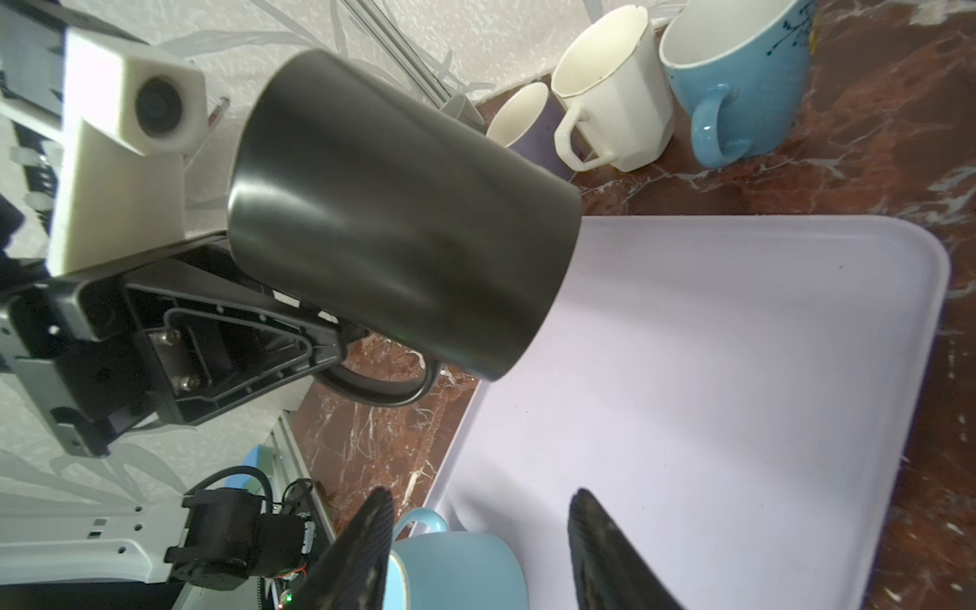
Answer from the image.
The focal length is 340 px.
1. Trading the positions of the light-blue mug @ column 452, row 570 and the white mug @ column 611, row 90, which of them, the light-blue mug @ column 452, row 570 or the white mug @ column 611, row 90, moves to the left?
The white mug
2. If this shot were displayed mirrored, like a selfie preview, is the black mug @ column 391, row 219 on the right or left of the white mug @ column 611, row 90?
Right
3. A shout from the camera bounces off each object. Which of the white mug @ column 611, row 90 or the black mug @ column 391, row 219 sends its echo back quicker?
The black mug
